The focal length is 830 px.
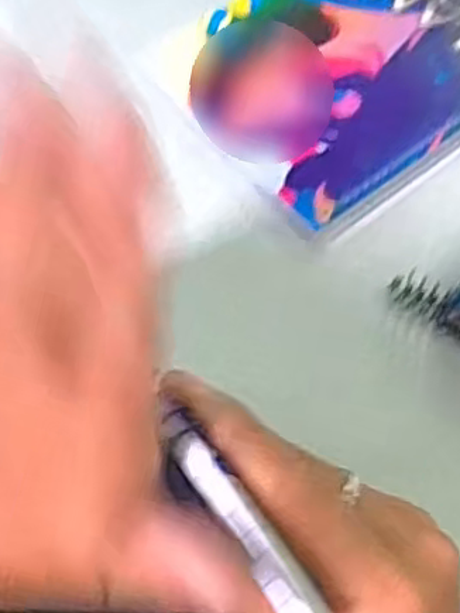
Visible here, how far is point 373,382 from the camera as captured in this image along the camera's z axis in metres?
0.375

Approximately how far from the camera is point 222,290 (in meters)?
0.389

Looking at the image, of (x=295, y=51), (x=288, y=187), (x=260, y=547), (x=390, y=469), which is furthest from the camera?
(x=295, y=51)

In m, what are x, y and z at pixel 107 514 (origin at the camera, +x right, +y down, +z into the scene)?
(-0.030, 0.051, 0.204)

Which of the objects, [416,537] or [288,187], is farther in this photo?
[288,187]

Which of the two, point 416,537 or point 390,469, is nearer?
point 416,537

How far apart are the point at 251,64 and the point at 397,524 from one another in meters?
0.303

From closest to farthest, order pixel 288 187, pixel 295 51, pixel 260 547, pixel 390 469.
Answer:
pixel 260 547 → pixel 390 469 → pixel 288 187 → pixel 295 51

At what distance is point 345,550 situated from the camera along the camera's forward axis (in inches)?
8.12

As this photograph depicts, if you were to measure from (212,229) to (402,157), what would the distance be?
0.104m

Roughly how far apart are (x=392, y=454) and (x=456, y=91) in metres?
0.199

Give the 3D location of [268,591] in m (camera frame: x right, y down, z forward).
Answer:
(0.009, 0.068, 0.194)

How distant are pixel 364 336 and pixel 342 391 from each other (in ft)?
0.100

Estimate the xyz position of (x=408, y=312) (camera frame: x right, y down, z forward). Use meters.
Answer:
(0.085, 0.003, 0.391)

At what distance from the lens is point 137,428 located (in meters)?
0.199

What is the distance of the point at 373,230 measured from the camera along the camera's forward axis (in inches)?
16.04

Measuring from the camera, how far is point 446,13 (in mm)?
466

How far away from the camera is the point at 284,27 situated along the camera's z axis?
0.464 metres

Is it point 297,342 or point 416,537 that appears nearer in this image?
point 416,537

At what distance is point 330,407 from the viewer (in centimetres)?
36.9

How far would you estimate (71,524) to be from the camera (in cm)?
21.0

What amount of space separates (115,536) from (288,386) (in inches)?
6.94
